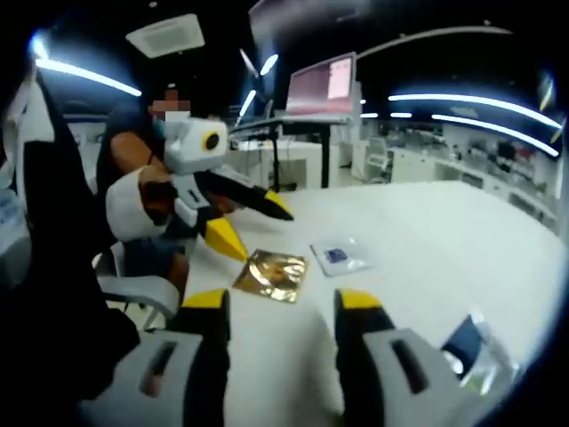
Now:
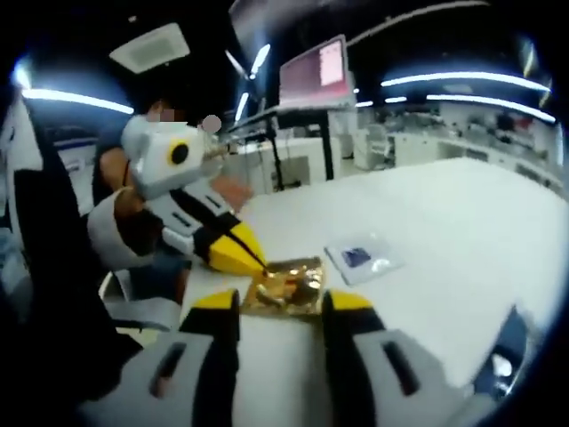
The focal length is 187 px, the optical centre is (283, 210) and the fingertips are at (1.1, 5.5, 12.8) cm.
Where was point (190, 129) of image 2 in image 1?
[220, 123]
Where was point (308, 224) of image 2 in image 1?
[299, 224]
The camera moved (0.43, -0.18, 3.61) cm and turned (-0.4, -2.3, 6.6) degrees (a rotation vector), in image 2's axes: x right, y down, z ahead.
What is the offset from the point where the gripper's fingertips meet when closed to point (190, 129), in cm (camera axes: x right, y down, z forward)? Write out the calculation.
In image 1: (220, 123)
Lens distortion: too large to triangulate
Depth ≈ 15.8 cm
Right of the camera ≈ -9.3 cm
Down from the camera ≈ -8.2 cm
From the fingertips = (right, down, depth) - fingertips = (-9.3, -8.2, 15.8) - (1.1, 5.5, 12.8) = (-10.4, -13.7, 3.0) cm
Between the fingers? no
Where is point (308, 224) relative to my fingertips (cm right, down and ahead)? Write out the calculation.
In image 1: (299, 224)
Lens distortion: small
Corrected for the turn = (299, 224) rotated by (0.4, 2.3, -6.6) degrees = (308, 220)
Shift in y = 220 - 224 = -4 px, too small to triangulate
Depth ≈ 23.8 cm
Right of the camera = (x - centre x) × depth / focal length = (308 - 283) × 23.8 / 187 = 3.2 cm
Down from the camera = (y - centre y) × depth / focal length = (224 - 210) × 23.8 / 187 = 1.8 cm
From the fingertips = (right, down, depth) - fingertips = (3.2, 1.8, 23.8) - (1.1, 5.5, 12.8) = (2.1, -3.7, 11.0) cm
Between the fingers? no
